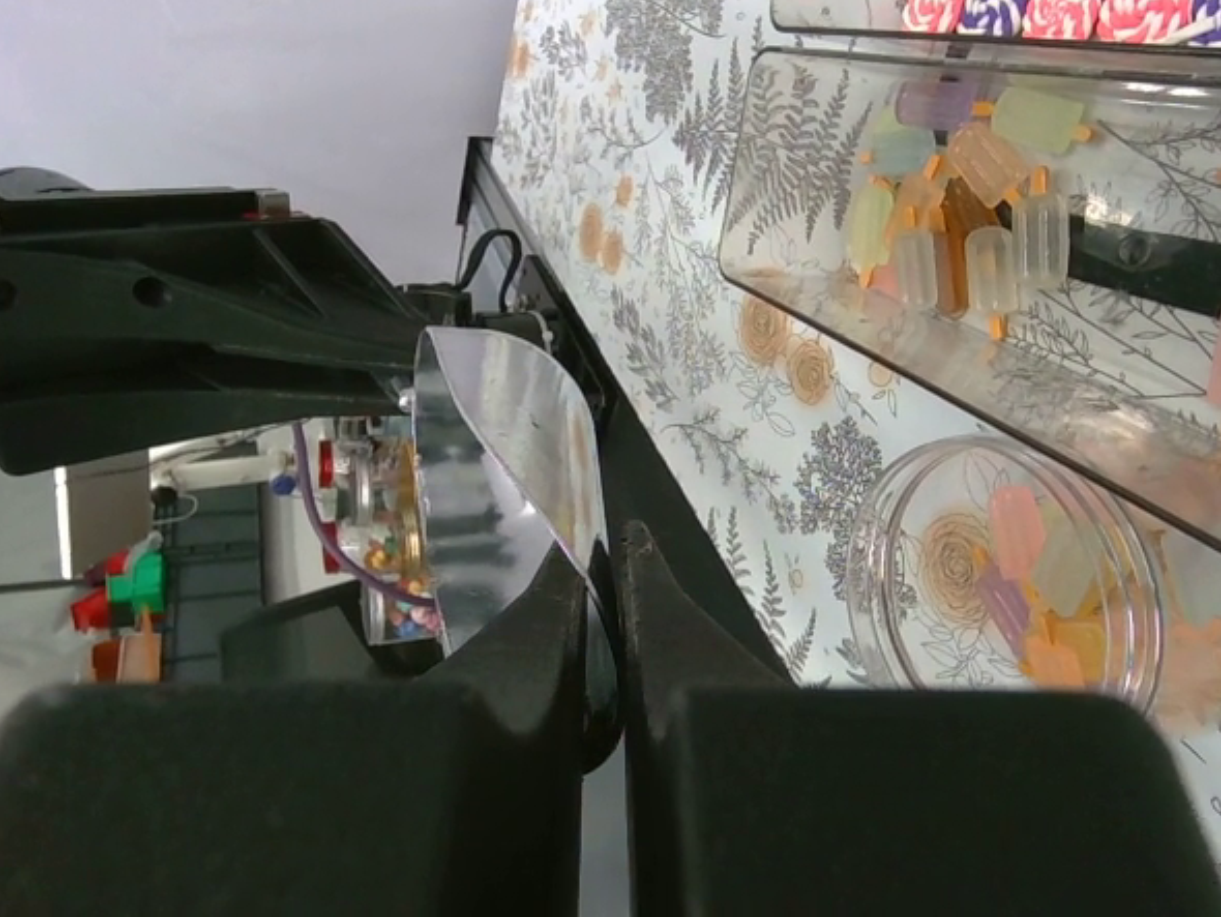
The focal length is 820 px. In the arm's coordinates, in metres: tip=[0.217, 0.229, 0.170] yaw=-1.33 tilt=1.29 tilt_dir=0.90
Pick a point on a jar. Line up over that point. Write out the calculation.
Jar: at (1000, 574)
Where the gripper would land: (1146, 498)
Offset right in the image: about -0.047 m
Offset up in the image: about -0.029 m
Image right, in the arm's axes = (cos(yaw), sin(yaw)) = (cos(-1.33), sin(-1.33)) = (0.238, -0.971)
Image up, in the arm's axes = (-sin(yaw), cos(yaw)) = (0.971, 0.238)
Move = offset right * image right + offset up * image up = -0.047 * (0.238, -0.971) + (-0.029) * (0.971, 0.238) = (-0.039, 0.039) m
Goal = tip + move = (0.217, 0.229) + (-0.039, 0.039) = (0.178, 0.268) m
Distance to move = sqrt((-0.039)^2 + 0.039^2) = 0.055 m
Lined up before moving (within 0.02 m)? 0.055 >= 0.02, so no
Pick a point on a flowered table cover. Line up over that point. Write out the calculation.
Flowered table cover: at (642, 17)
Where the gripper would land: (1146, 498)
Offset right in the image: about -0.294 m
Offset up in the image: about 0.258 m
Image right, in the arm's axes = (cos(yaw), sin(yaw)) = (cos(-1.33), sin(-1.33)) = (0.238, -0.971)
Image up, in the arm's axes = (-sin(yaw), cos(yaw)) = (0.971, 0.238)
Move = offset right * image right + offset up * image up = -0.294 * (0.238, -0.971) + 0.258 * (0.971, 0.238) = (0.181, 0.347) m
Goal = tip + move = (0.217, 0.229) + (0.181, 0.347) = (0.398, 0.576) m
Distance to move = sqrt(0.181^2 + 0.347^2) = 0.391 m
Lined up before moving (within 0.02 m)? 0.391 >= 0.02, so no
